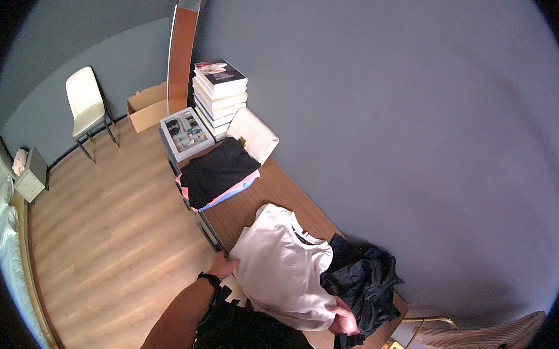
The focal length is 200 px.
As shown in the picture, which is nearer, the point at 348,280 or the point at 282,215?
the point at 348,280

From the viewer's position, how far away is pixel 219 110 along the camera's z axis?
787 millimetres

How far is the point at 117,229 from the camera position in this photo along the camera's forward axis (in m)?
1.065

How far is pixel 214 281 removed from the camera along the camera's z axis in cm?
45.5

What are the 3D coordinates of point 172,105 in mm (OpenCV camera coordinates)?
(-899, -570, 1399)

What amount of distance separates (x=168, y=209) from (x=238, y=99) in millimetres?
1095

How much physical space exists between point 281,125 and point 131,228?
1337mm

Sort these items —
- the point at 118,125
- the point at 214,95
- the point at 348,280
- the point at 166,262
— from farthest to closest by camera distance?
the point at 118,125
the point at 166,262
the point at 214,95
the point at 348,280

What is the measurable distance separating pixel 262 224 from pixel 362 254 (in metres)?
0.390

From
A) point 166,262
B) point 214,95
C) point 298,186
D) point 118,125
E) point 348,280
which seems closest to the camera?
point 348,280

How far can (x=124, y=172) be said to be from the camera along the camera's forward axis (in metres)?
1.433

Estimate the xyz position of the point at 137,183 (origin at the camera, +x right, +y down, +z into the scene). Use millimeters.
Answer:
(-1274, 86, 1420)

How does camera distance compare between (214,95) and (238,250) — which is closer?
(238,250)

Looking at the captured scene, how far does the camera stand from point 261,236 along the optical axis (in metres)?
0.660

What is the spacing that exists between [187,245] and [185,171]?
0.792m

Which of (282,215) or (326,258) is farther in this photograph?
(282,215)

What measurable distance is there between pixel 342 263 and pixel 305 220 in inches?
8.95

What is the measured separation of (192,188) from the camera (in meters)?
0.680

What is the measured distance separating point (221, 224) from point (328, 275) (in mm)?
435

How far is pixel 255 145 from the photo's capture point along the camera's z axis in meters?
0.796

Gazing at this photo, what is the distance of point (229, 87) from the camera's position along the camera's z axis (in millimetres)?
728

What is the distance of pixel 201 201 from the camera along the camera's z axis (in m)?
0.672

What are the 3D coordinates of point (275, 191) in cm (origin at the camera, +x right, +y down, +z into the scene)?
(-1.7, 7.2, 80.9)
